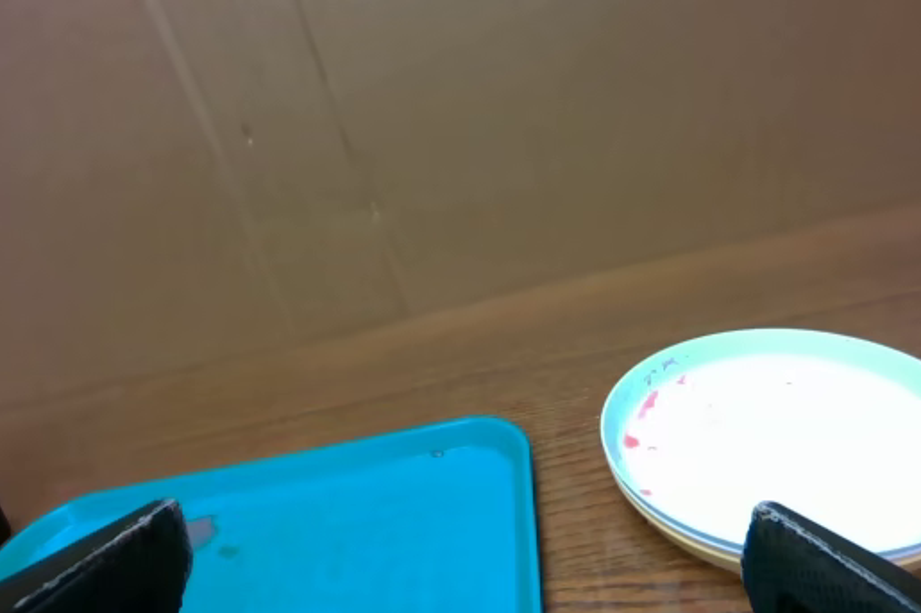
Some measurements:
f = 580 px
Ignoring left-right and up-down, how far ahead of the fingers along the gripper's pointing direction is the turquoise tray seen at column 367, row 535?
20.2 cm
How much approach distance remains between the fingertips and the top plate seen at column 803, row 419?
21.4 cm
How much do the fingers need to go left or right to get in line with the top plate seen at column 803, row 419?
19.9 cm to the right
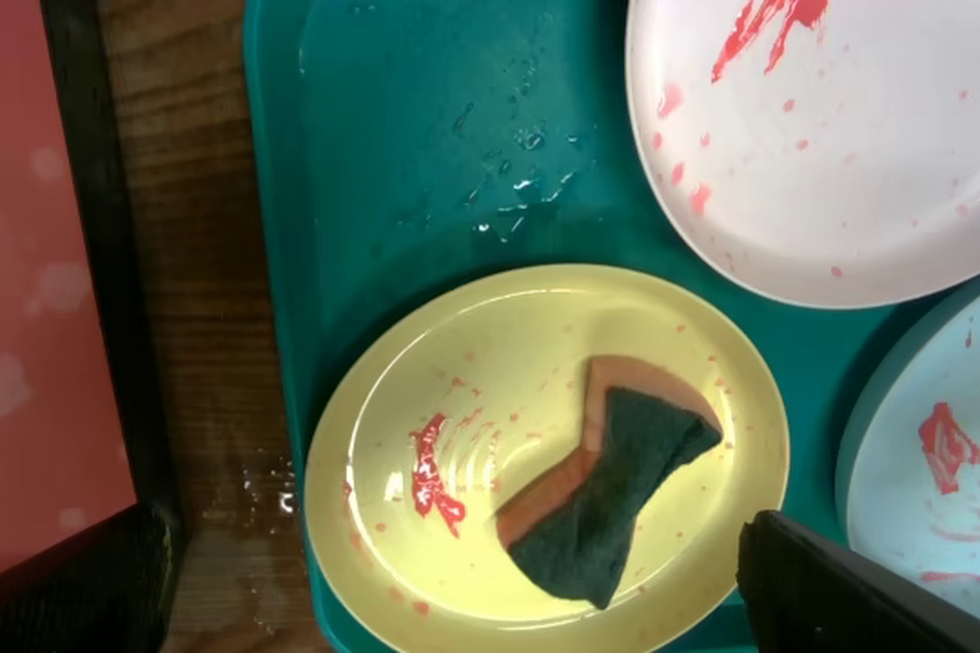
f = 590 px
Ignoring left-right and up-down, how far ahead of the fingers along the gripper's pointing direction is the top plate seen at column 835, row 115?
14.2 cm
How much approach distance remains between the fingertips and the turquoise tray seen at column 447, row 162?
13.5 cm
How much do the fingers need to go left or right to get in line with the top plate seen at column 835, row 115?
13.1 cm to the right
